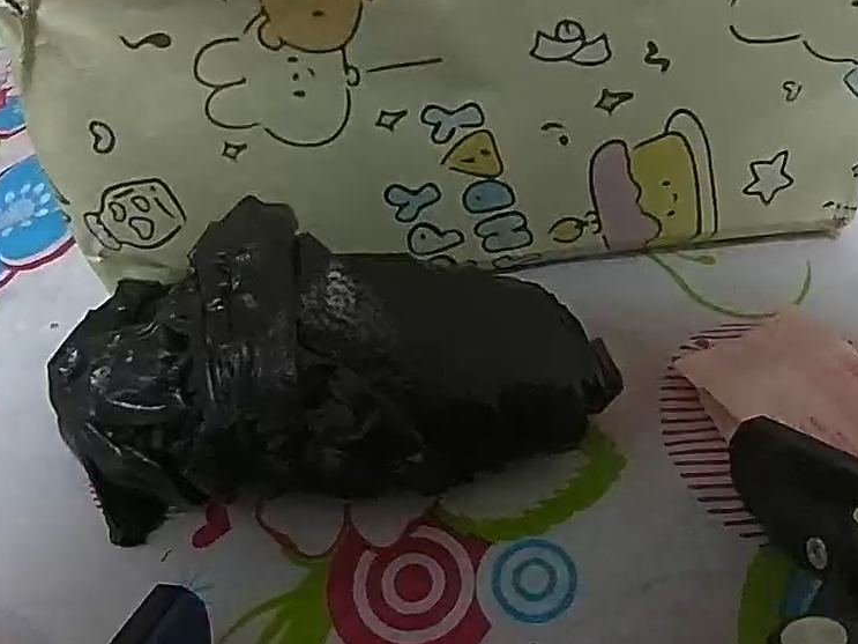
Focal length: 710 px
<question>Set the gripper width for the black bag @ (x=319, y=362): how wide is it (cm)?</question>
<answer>4.9</answer>
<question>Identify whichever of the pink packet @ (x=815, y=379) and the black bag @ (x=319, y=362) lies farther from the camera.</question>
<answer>pink packet</answer>
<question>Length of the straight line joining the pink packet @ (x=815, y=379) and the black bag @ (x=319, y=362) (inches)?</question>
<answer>3.9</answer>
